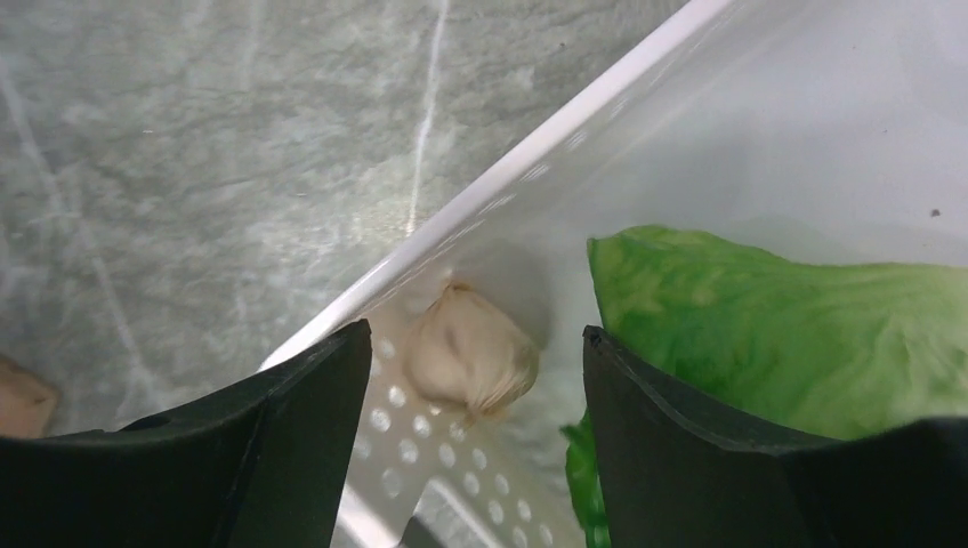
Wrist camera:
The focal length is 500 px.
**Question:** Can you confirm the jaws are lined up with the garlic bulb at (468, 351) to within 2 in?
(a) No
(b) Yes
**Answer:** b

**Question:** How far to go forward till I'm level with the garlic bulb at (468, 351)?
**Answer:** 8 mm

